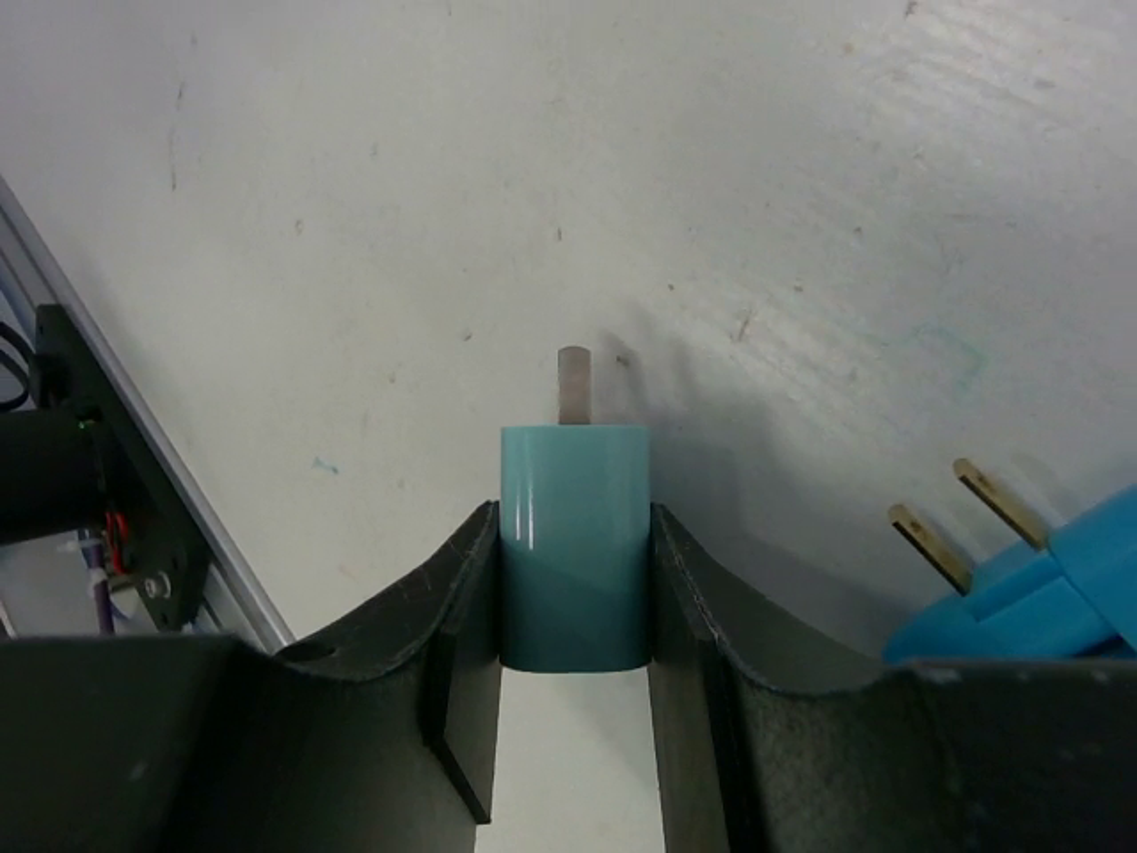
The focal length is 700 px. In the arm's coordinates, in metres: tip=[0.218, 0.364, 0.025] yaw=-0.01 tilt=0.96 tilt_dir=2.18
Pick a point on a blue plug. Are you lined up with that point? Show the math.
Blue plug: pixel (1056, 596)
Where the gripper would land if it went straight down: (619, 508)
Offset right in the picture ~ 0.086 m
Offset up in the picture ~ 0.004 m
Picture right, in the arm's axes = (cos(yaw), sin(yaw)) = (cos(-0.01), sin(-0.01)) = (1.000, -0.010)
Picture up, in the arm's axes = (-sin(yaw), cos(yaw)) = (0.010, 1.000)
Move = offset right * picture right + offset up * picture up = 0.086 * (1.000, -0.010) + 0.004 * (0.010, 1.000) = (0.086, 0.003) m
Target = tip + move = (0.218, 0.364) + (0.086, 0.003) = (0.304, 0.367) m
Distance to move = sqrt(0.086**2 + 0.003**2) = 0.086 m
Lined up (within 0.02 m)? 0.086 >= 0.02, so no
